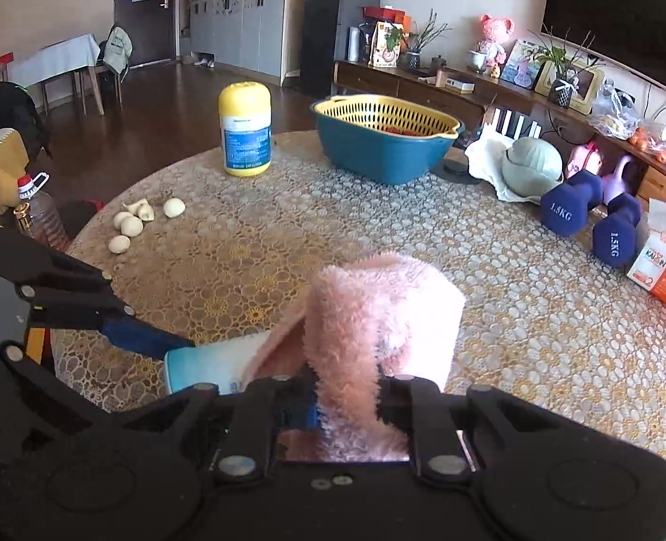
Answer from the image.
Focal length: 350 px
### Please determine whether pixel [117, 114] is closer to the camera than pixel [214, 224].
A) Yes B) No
B

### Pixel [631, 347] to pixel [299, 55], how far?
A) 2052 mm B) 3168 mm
B

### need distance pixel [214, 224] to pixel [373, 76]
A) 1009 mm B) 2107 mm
B

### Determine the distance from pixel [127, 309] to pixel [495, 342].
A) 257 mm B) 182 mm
A

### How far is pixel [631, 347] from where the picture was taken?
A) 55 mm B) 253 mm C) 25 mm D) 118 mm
B

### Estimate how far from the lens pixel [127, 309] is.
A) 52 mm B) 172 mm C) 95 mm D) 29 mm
B

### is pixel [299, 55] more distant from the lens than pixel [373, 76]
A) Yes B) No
A

